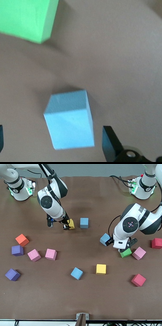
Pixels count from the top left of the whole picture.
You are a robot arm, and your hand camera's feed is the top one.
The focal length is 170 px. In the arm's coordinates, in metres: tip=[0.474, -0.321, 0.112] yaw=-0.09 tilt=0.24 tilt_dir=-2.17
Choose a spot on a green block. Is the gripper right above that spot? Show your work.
Green block: pixel (25, 10)
Where the gripper would land: (65, 87)
Gap right in the picture: about -0.036 m
Gap up in the picture: about 0.118 m
Picture right, in the arm's axes = (cos(yaw), sin(yaw)) = (cos(-0.09), sin(-0.09)) = (0.996, -0.090)
Picture up, in the arm's axes = (-sin(yaw), cos(yaw)) = (0.090, 0.996)
Move = gap right * picture right + gap up * picture up = -0.036 * (0.996, -0.090) + 0.118 * (0.090, 0.996) = (-0.025, 0.121) m
New position = tip + move = (0.474, -0.321) + (-0.025, 0.121) = (0.449, -0.200) m
Length of the move = sqrt((-0.025)^2 + 0.121^2) = 0.124 m
Lined up (within 0.02 m)? 0.124 >= 0.02, so no
